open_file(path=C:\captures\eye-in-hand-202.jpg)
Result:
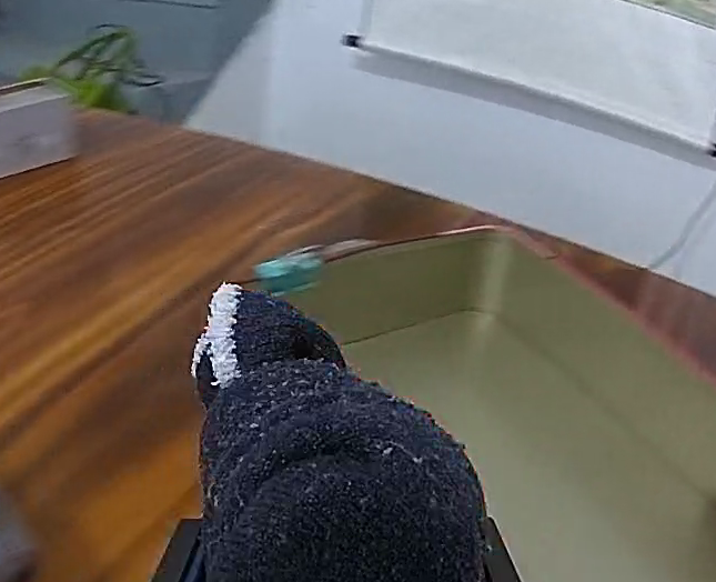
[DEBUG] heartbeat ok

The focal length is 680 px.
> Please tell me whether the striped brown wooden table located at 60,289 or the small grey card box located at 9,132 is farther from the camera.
small grey card box
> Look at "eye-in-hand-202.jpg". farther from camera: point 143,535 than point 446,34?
nope
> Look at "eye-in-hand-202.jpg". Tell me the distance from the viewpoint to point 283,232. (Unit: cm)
46.6
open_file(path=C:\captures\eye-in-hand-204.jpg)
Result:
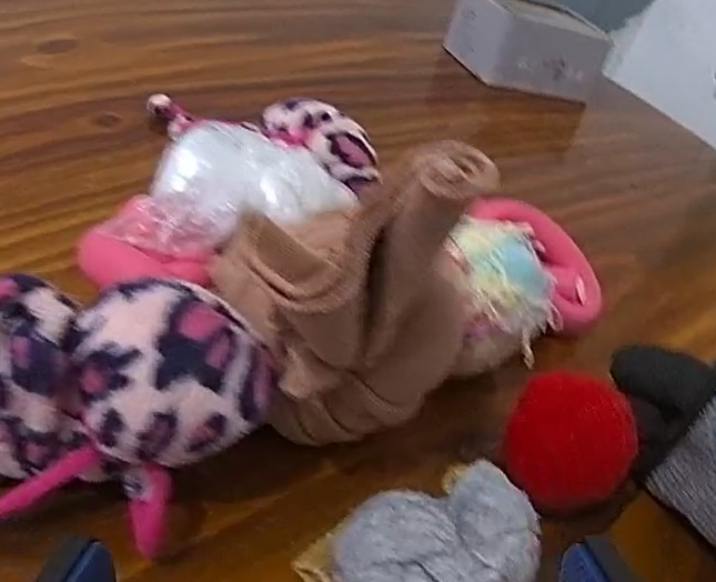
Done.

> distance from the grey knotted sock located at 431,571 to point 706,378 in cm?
11.3
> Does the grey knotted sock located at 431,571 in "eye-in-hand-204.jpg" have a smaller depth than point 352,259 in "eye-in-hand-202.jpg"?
yep
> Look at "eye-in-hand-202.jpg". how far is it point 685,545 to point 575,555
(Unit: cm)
5.6
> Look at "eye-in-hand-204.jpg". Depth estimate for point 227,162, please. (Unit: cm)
21.5
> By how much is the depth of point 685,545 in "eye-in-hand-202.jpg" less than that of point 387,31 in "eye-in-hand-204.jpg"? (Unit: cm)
26.2
